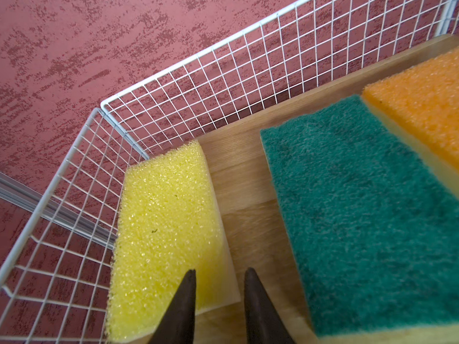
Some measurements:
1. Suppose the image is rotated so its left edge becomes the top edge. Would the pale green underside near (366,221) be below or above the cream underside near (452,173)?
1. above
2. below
1. above
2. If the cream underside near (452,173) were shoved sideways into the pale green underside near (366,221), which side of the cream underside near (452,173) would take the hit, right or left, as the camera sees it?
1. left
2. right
1. left
